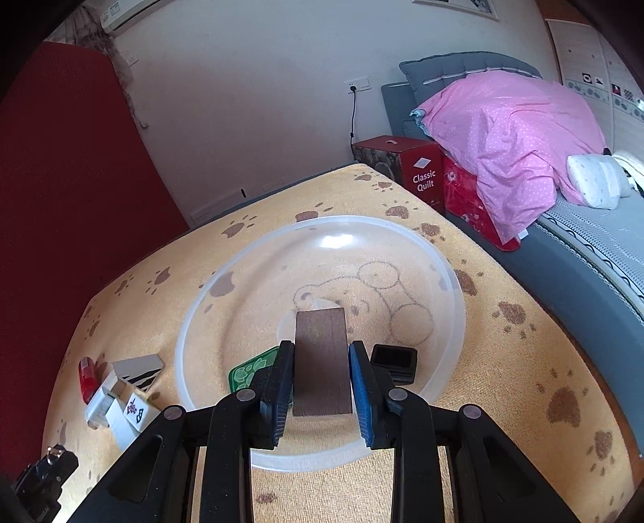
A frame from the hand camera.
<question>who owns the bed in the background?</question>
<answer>can't tell from the photo</answer>
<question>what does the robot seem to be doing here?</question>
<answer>gripping a brown block over a clear round lid or tray</answer>
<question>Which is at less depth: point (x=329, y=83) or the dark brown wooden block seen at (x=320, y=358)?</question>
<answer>Pretty sure it's the dark brown wooden block seen at (x=320, y=358).</answer>
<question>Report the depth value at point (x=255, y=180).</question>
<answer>About 1.456 m.</answer>
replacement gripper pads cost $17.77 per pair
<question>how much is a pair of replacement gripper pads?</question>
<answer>$17.77</answer>
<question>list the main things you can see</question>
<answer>black gripper, brown block, clear round lid or tray, green item, small black item, red item, small white and grey items, paw print table cover, red Classic Quilt box, bed with pink bedding</answer>
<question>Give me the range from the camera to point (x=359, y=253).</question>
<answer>Maybe 0.244 m.</answer>
